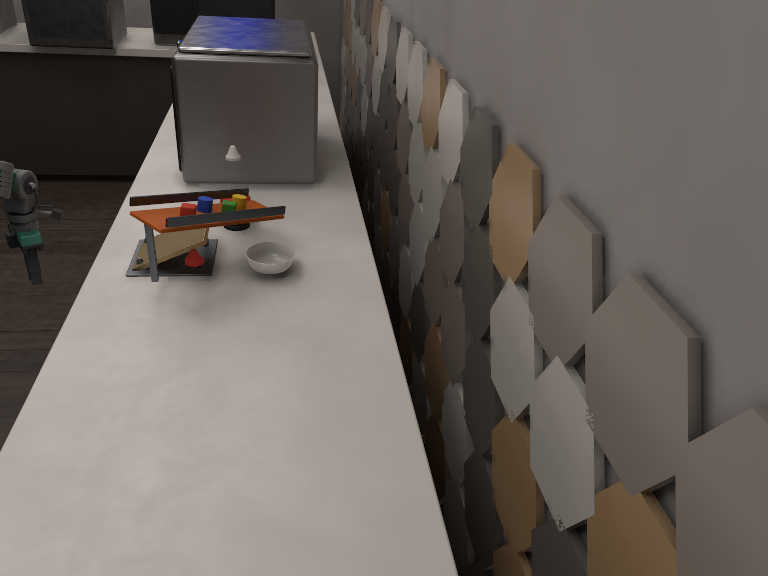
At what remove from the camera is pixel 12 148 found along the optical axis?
14.198 ft

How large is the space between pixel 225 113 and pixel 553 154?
3.870 ft

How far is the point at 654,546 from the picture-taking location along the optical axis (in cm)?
90.5

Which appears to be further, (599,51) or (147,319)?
(147,319)

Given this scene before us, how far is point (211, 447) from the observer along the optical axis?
3.813 feet

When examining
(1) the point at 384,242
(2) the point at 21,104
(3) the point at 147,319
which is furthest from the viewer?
(2) the point at 21,104

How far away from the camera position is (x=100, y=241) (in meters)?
3.789

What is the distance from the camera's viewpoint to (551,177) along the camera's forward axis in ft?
4.225

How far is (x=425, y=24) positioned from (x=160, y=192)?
1.105m

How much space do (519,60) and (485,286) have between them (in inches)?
20.96

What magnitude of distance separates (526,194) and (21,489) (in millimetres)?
1055

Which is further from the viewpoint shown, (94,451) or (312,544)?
(94,451)

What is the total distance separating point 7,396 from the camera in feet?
8.595

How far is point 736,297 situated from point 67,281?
10.887 feet

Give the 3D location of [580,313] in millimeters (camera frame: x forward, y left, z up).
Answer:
(1119, -332, -43)

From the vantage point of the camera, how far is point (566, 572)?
1192 mm

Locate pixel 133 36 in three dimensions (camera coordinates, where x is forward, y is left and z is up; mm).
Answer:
(4393, 1662, 1669)

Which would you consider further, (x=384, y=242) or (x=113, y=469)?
(x=384, y=242)

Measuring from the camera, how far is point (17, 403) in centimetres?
258.9

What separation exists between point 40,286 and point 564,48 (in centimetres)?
298.6

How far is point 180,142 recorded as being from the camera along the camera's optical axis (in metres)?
2.103

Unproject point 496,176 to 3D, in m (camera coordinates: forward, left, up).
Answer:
(1.545, -0.263, 0.260)

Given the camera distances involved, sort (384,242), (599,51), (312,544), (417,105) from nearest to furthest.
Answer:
(312,544) < (599,51) < (417,105) < (384,242)
